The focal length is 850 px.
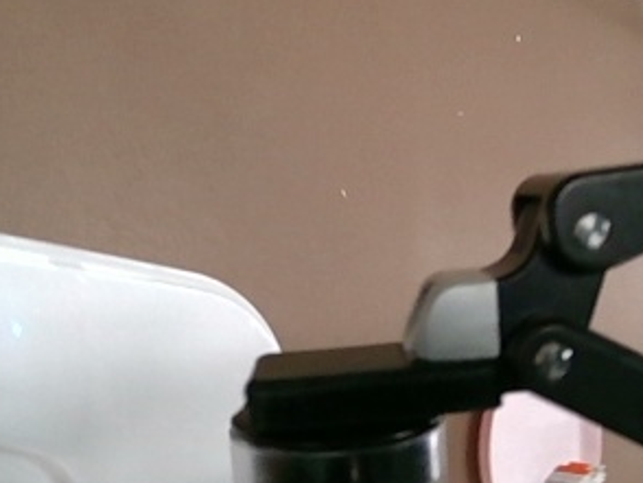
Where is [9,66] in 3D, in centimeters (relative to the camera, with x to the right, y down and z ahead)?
(-16.3, -9.2, 46.8)

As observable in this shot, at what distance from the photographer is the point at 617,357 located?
0.128 metres

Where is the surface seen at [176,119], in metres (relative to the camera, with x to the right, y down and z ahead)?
(-0.088, -0.074, 0.533)

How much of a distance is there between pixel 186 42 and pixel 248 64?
0.048 m

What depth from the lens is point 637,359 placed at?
128 millimetres

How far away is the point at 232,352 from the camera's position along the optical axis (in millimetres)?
361

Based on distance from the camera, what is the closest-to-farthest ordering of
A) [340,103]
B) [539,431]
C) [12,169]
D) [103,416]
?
[103,416]
[12,169]
[340,103]
[539,431]

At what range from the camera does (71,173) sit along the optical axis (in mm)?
485

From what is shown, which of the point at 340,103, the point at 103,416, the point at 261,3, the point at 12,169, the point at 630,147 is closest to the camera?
the point at 103,416

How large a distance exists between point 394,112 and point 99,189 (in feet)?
0.853

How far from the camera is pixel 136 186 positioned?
512 millimetres

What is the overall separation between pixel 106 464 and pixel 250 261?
10.09 inches

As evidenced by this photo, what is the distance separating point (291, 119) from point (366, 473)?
0.490 meters

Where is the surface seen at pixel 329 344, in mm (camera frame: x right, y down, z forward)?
(6, 73, 600)

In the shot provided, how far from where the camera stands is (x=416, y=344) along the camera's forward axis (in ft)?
0.431

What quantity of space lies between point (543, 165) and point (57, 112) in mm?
480

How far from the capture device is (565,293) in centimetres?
13.4

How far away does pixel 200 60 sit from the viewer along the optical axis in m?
0.550

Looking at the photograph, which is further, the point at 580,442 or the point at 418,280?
the point at 580,442

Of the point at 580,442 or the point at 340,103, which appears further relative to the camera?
the point at 580,442

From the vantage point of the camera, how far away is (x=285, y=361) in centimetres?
13.5

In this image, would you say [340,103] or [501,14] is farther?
[501,14]

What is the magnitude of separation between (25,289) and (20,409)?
0.136ft
